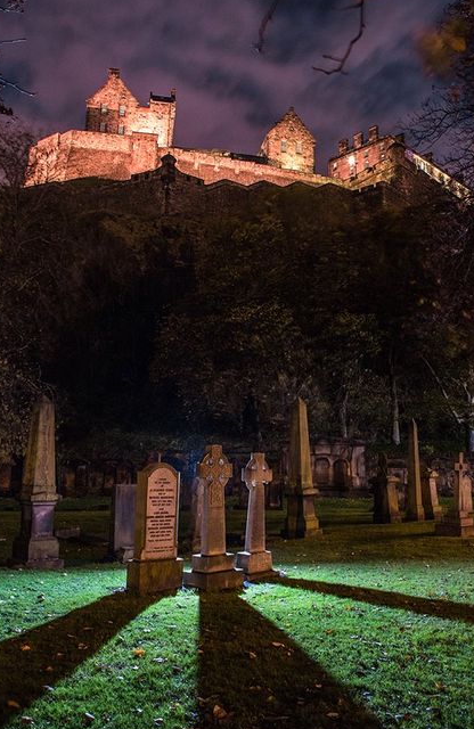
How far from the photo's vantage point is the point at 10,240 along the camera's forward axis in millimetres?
26794

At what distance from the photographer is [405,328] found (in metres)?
30.2

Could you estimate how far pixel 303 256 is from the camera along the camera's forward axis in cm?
3417

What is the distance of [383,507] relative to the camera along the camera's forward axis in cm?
1458

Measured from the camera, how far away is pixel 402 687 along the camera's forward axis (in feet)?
12.7

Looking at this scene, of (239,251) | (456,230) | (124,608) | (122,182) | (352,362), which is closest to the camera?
(124,608)

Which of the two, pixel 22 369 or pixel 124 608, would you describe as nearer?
pixel 124 608

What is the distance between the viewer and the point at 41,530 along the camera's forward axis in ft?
30.1

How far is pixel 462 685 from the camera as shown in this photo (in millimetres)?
3908

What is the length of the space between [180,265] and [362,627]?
38.4 metres

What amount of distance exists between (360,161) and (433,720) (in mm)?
78732

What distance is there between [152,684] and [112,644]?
37.2 inches

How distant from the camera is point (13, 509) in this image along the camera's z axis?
17110mm

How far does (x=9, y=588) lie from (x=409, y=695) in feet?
16.7

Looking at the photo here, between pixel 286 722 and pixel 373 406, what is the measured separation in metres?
29.1

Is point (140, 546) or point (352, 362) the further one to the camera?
point (352, 362)

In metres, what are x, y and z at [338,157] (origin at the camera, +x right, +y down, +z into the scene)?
(14.10, -28.62, 78.20)

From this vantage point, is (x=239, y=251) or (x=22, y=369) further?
(x=239, y=251)

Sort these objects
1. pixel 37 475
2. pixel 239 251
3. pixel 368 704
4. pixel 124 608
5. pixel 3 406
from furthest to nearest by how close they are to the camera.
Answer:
pixel 239 251
pixel 3 406
pixel 37 475
pixel 124 608
pixel 368 704

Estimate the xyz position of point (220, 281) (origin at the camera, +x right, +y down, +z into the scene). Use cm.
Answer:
(-95, -478, 3280)

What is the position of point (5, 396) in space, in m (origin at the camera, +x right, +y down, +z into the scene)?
(-7.09, 0.99, 17.44)

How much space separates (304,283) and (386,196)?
967 inches

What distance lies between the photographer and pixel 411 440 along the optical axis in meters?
15.9
